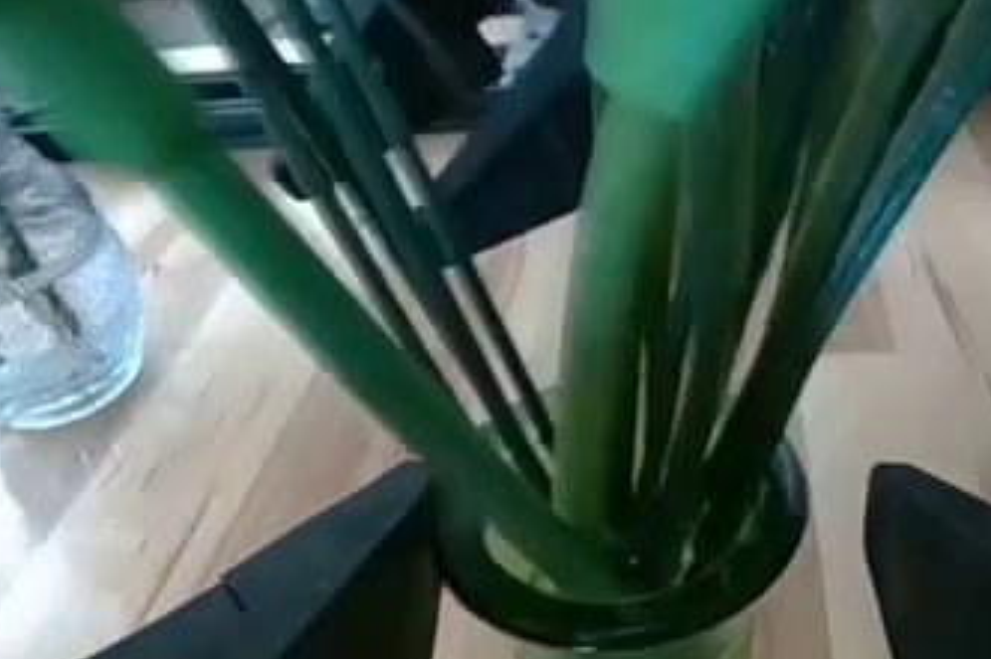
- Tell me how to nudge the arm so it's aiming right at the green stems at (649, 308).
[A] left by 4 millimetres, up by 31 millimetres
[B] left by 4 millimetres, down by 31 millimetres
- A
